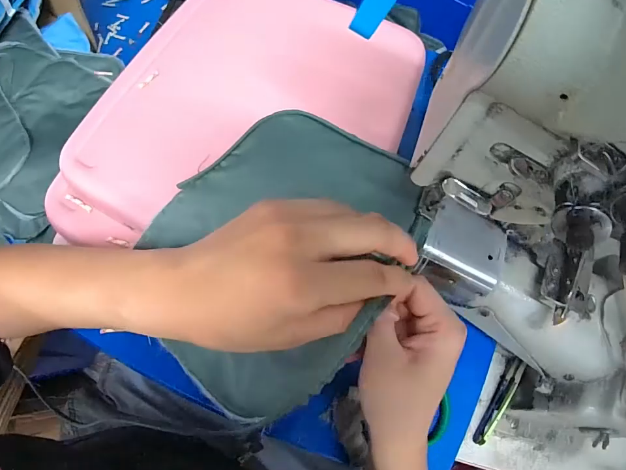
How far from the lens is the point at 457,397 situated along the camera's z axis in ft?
1.275

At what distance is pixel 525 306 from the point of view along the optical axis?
284mm

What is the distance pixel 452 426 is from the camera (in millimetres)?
384

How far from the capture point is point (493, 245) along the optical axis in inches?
10.91

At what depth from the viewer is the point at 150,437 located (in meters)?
0.409

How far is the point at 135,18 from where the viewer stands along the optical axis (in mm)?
547

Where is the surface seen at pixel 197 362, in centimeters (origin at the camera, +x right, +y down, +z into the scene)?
(-8.0, 9.4, 27.3)

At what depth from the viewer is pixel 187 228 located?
28.8 centimetres

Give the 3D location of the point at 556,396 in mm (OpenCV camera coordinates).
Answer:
(251, 164, 326)

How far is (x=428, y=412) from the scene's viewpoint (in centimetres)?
24.8

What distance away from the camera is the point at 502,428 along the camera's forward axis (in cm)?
40.7

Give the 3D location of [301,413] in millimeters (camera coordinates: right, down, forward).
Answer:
(-6, 180, 379)
